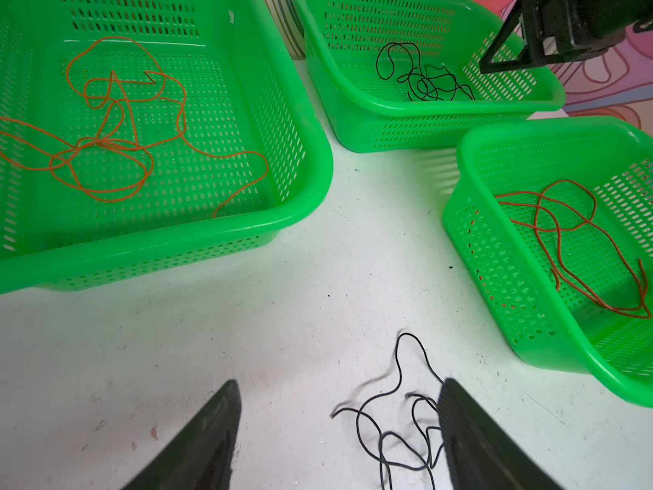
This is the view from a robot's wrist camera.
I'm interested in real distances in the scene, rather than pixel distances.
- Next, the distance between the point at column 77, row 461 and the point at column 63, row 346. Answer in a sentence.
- distance from the point at column 77, row 461 to the point at column 63, row 346 is roughly 7.4 cm
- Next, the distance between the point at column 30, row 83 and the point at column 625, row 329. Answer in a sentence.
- distance from the point at column 30, row 83 to the point at column 625, row 329 is roughly 68.3 cm
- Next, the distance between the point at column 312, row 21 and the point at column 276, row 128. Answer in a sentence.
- distance from the point at column 312, row 21 to the point at column 276, row 128 is roughly 13.2 cm
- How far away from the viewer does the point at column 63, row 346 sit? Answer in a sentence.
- Along the camera's viewing axis, the point at column 63, row 346 is 21.2 cm out.
